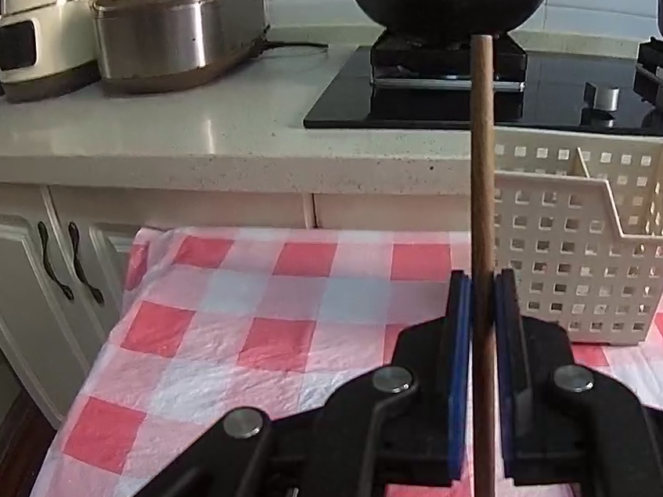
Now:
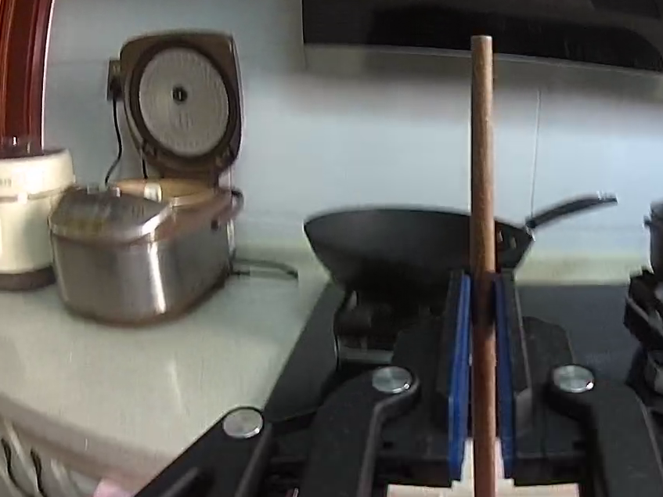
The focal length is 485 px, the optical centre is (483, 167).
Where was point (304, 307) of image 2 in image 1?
[336, 64]
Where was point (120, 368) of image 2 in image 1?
[164, 115]
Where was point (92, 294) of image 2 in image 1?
[135, 63]
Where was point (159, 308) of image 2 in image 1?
[199, 64]
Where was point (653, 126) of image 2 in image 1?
out of view
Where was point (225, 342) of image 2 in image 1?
[265, 87]
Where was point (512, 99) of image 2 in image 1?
out of view
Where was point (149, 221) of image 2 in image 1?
out of view
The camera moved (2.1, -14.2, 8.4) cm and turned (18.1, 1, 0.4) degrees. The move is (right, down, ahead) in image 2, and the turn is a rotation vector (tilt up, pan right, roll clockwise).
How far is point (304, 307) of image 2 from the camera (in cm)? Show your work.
Same point in image 1: (336, 64)
Lens distortion: too large to triangulate
Estimated depth ≈ 69.9 cm
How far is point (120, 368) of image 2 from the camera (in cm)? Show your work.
Same point in image 1: (164, 115)
Lens distortion: too large to triangulate
Estimated depth ≈ 42.3 cm
